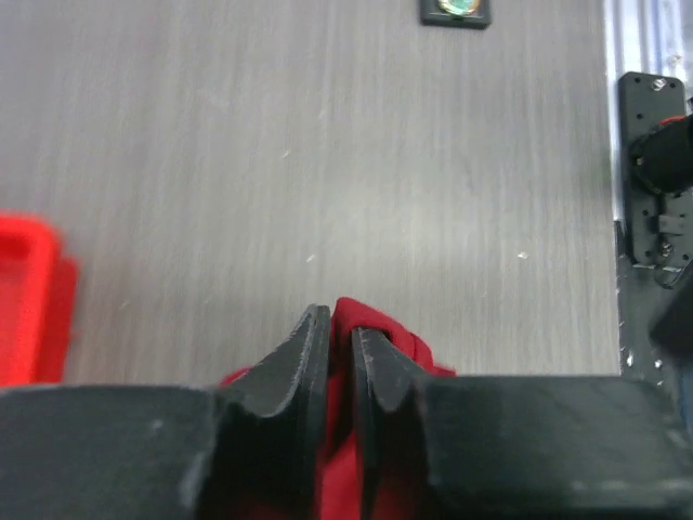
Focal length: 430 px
Which sits further from the lens, the point at (301, 237) or the point at (509, 484)? -> the point at (301, 237)
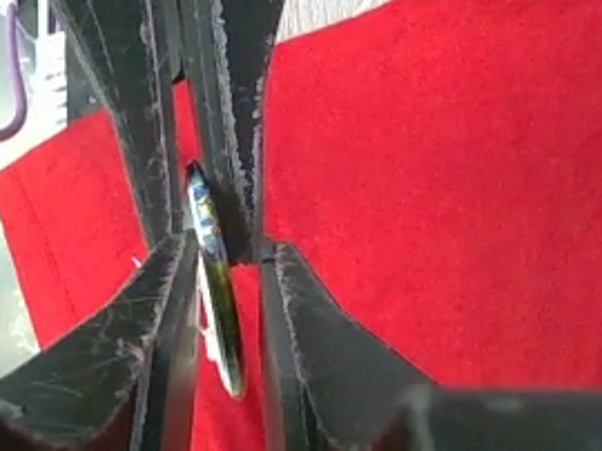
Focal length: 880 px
Which sits further from the lens, the point at (16, 331) or the point at (460, 237)? -> the point at (16, 331)
